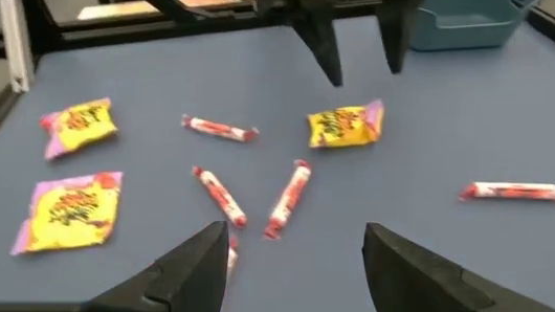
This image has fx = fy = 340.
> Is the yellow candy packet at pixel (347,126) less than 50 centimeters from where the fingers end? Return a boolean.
true
